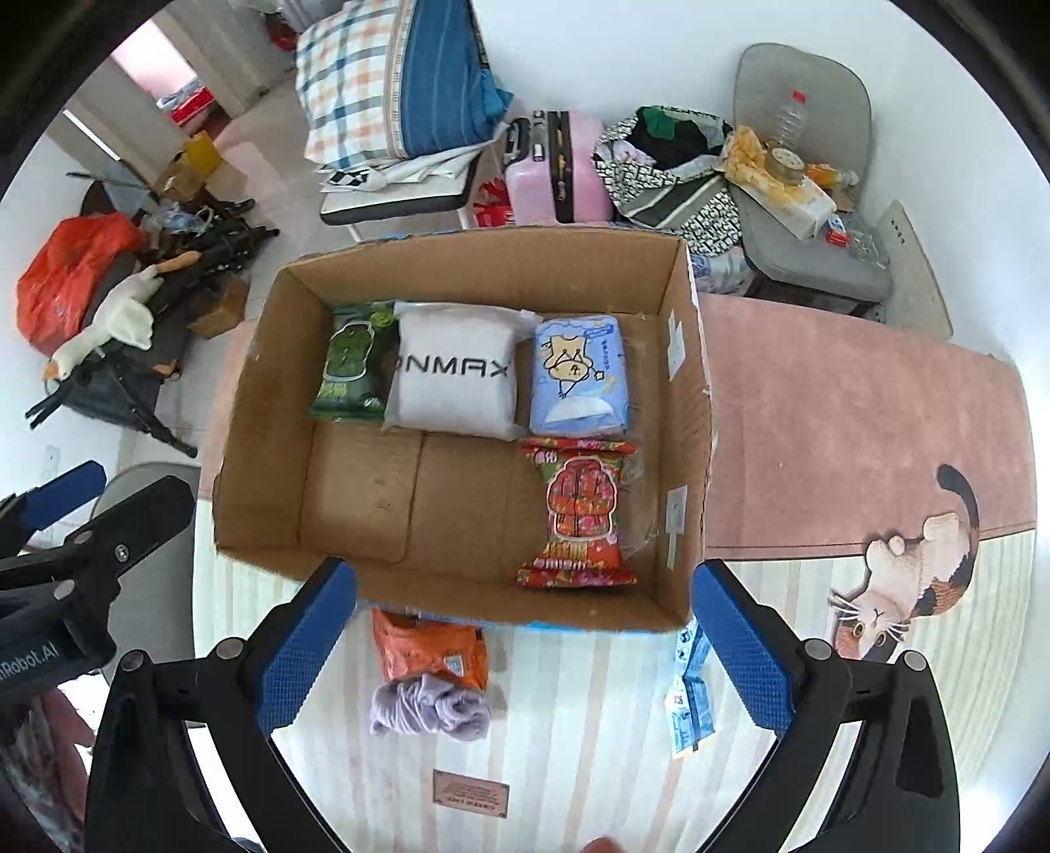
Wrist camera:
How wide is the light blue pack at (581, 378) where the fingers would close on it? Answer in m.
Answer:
around 0.069m
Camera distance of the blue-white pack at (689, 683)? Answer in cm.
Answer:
around 25.6cm
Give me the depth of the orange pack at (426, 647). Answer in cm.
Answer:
around 28.2cm
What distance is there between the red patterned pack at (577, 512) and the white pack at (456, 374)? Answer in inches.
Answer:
around 5.2in
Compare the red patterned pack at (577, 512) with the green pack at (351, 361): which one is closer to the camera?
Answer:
the red patterned pack
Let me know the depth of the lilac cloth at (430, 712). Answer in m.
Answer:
around 0.259m
